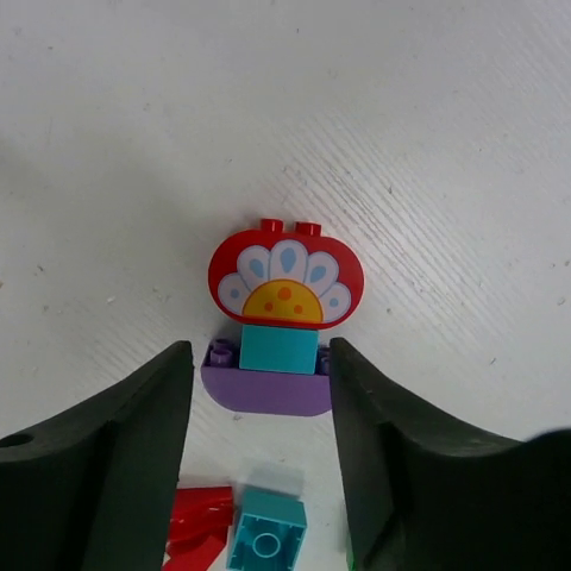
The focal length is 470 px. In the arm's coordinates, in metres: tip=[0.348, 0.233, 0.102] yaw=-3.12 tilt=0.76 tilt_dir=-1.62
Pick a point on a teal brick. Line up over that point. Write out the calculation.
Teal brick: at (278, 350)
Going straight down, the gripper lands at: (258, 323)
Offset right in the picture ~ 0.008 m
Offset up in the picture ~ -0.011 m
Picture right, in the arm's axes = (cos(yaw), sin(yaw)) = (cos(-3.12), sin(-3.12)) = (-1.000, -0.022)
Picture up, in the arm's axes = (-sin(yaw), cos(yaw)) = (0.022, -1.000)
Move = offset right * picture right + offset up * picture up = 0.008 * (-1.000, -0.022) + (-0.011) * (0.022, -1.000) = (-0.008, 0.011) m
New position = tip + move = (0.348, 0.233) + (-0.008, 0.011) = (0.340, 0.244) m
Length of the move = sqrt((-0.008)**2 + 0.011**2) = 0.014 m
Lined up already (within 0.02 m)? 0.014 < 0.02, so yes
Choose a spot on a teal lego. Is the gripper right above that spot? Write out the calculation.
Teal lego: at (270, 529)
Going straight down, the gripper lands at: (258, 323)
Offset right in the picture ~ 0.003 m
Offset up in the picture ~ -0.103 m
Picture right, in the arm's axes = (cos(yaw), sin(yaw)) = (cos(-3.12), sin(-3.12)) = (-1.000, -0.022)
Picture up, in the arm's axes = (-sin(yaw), cos(yaw)) = (0.022, -1.000)
Move = offset right * picture right + offset up * picture up = 0.003 * (-1.000, -0.022) + (-0.103) * (0.022, -1.000) = (-0.005, 0.103) m
New position = tip + move = (0.348, 0.233) + (-0.005, 0.103) = (0.343, 0.336) m
Length of the move = sqrt((-0.005)**2 + 0.103**2) = 0.103 m
Lined up (within 0.02 m)? 0.103 >= 0.02, so no
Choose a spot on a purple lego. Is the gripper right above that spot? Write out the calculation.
Purple lego: at (239, 389)
Going straight down, the gripper lands at: (258, 323)
Offset right in the picture ~ -0.010 m
Offset up in the picture ~ -0.031 m
Picture right, in the arm's axes = (cos(yaw), sin(yaw)) = (cos(-3.12), sin(-3.12)) = (-1.000, -0.022)
Picture up, in the arm's axes = (-sin(yaw), cos(yaw)) = (0.022, -1.000)
Move = offset right * picture right + offset up * picture up = -0.010 * (-1.000, -0.022) + (-0.031) * (0.022, -1.000) = (0.009, 0.031) m
New position = tip + move = (0.348, 0.233) + (0.009, 0.031) = (0.357, 0.264) m
Length of the move = sqrt(0.009**2 + 0.031**2) = 0.032 m
Lined up (within 0.02 m)? 0.032 >= 0.02, so no
